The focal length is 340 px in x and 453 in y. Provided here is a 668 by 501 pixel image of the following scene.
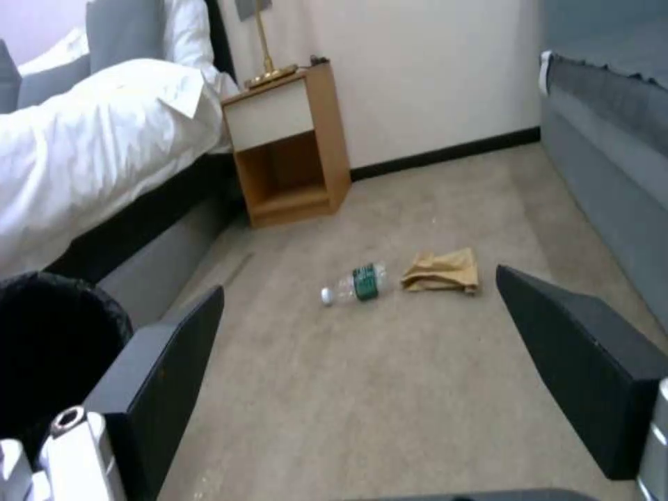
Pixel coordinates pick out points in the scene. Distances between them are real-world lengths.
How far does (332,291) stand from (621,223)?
0.630 m

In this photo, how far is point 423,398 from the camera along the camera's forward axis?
0.607m

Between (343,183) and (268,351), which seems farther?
(343,183)

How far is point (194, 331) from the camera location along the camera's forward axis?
104 millimetres

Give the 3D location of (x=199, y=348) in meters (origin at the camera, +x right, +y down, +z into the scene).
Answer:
(-0.042, 0.024, 0.106)

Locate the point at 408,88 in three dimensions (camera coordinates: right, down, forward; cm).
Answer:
(32.8, -51.6, 148.3)

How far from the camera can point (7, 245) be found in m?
0.707

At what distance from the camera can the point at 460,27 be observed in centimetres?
135.6

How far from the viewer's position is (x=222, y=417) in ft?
2.327

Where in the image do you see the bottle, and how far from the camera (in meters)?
(355, 284), 0.877 meters

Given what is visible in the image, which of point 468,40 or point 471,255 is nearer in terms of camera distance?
point 471,255

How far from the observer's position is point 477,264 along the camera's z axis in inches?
34.32

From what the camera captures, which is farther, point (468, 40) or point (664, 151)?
point (468, 40)

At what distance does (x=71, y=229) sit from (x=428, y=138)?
1.314 m

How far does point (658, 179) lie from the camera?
0.484 meters

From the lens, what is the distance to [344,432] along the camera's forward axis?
60.0 centimetres

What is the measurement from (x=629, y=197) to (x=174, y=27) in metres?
1.611

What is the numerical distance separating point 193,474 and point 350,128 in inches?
50.17
